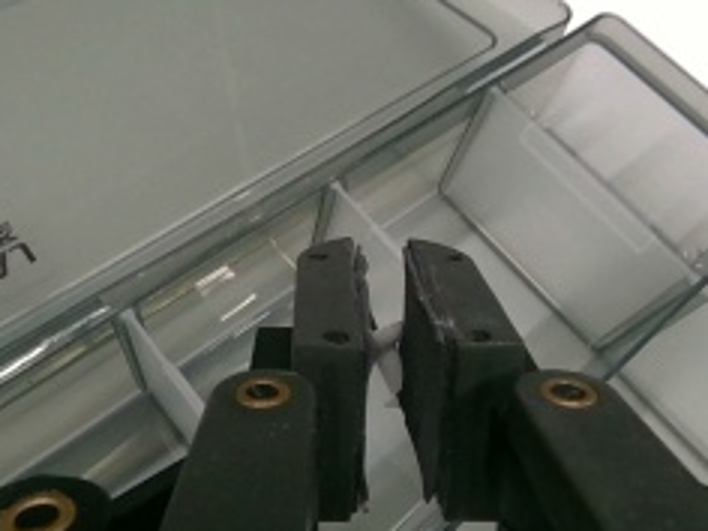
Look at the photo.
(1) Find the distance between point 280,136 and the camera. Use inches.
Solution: about 7.0 inches
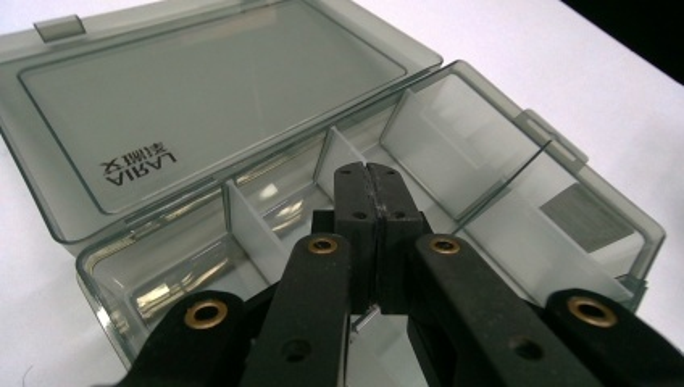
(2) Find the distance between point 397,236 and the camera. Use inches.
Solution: about 3.2 inches
